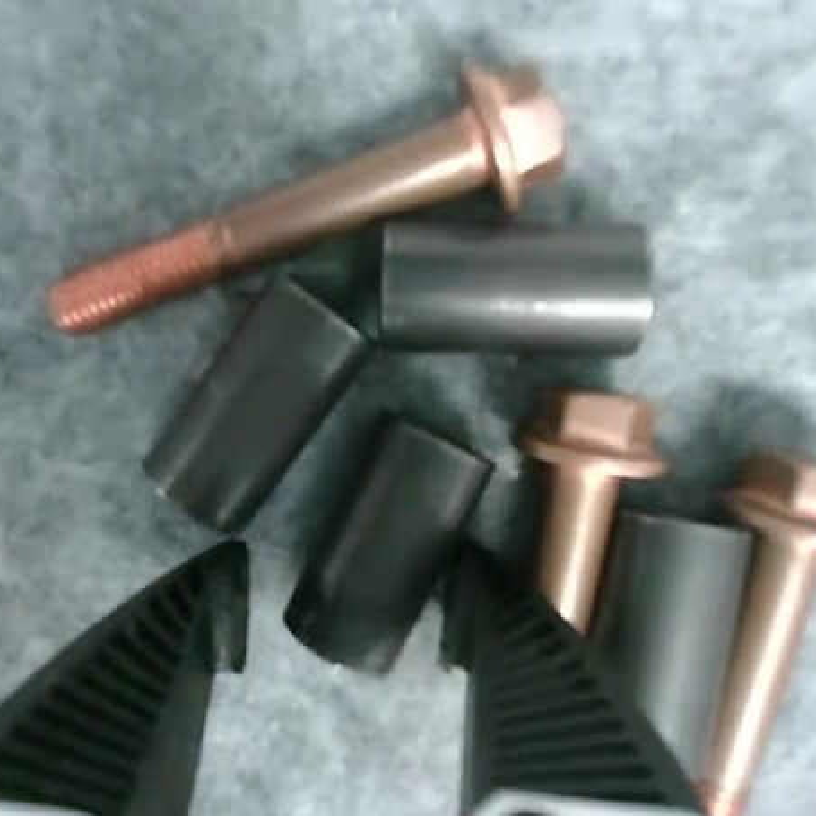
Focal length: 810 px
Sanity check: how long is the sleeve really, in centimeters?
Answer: 3
